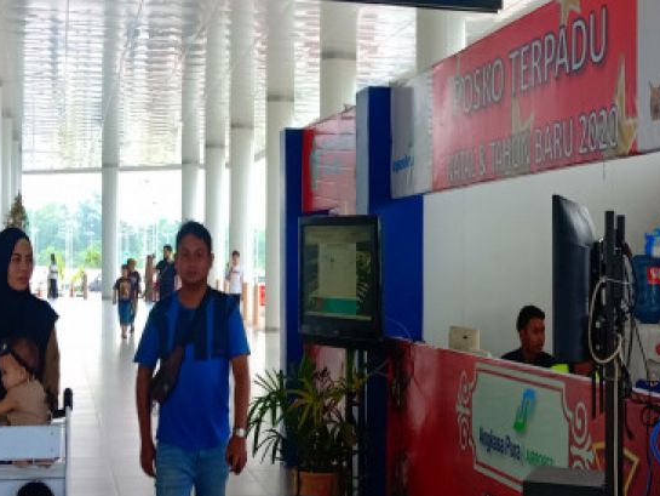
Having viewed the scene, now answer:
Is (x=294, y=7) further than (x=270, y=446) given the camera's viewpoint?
Yes

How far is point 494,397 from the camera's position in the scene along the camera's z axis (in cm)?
508

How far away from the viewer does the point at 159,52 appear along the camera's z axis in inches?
696

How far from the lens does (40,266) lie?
52865 millimetres

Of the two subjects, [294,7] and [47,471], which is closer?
[47,471]

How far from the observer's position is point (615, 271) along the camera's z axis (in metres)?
3.33

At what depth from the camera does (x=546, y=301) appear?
10806 mm

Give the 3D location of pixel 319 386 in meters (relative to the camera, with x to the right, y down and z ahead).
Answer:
(-0.06, 0.87, 7.63)

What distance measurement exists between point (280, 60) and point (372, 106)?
1119cm

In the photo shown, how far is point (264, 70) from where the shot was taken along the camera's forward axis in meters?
19.1

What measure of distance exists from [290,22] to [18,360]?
36.3 ft

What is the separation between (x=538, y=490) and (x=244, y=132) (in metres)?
23.4

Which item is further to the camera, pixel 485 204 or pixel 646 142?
pixel 485 204

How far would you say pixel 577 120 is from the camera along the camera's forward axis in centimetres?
448

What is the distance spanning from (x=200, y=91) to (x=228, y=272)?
14.0 ft

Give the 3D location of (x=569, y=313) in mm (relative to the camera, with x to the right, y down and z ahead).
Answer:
(687, 188, 3397)

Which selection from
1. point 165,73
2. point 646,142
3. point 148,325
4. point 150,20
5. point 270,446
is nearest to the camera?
point 646,142

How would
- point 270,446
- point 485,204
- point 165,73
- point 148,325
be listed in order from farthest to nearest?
point 165,73, point 485,204, point 270,446, point 148,325

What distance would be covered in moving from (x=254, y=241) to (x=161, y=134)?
363cm

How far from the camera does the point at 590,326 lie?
10.9ft

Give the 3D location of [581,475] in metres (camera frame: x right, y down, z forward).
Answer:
(0.71, 0.65, 3.35)

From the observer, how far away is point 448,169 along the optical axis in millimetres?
5968

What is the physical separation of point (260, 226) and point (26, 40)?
22.1m
